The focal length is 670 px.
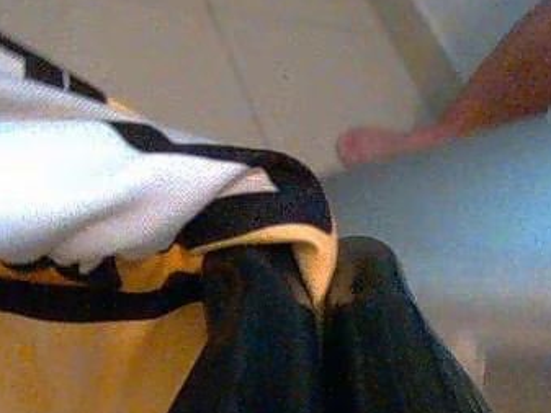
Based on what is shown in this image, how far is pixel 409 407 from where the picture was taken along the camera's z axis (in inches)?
2.56

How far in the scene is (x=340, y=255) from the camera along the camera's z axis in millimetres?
92

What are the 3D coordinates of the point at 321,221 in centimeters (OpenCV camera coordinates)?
(0.6, 0.2, 8.9)

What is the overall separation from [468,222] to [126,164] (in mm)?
121

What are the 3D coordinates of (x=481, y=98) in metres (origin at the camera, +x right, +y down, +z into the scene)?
(0.311, -0.163, 1.023)

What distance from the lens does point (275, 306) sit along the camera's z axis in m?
0.074

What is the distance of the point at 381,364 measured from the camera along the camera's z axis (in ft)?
0.228

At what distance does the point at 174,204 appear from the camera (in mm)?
84

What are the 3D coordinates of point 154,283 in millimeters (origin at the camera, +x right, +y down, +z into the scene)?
(-19, 12, 104)

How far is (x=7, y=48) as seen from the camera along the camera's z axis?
96 mm

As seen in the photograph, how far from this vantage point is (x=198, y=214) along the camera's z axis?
8.8cm

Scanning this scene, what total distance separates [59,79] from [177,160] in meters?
0.027

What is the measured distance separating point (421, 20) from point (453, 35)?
0.263ft

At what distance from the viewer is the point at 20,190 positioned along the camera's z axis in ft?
0.243

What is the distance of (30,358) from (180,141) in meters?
0.065

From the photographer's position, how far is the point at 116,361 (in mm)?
120

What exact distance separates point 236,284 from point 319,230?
0.016 metres

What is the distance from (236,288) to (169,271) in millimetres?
25
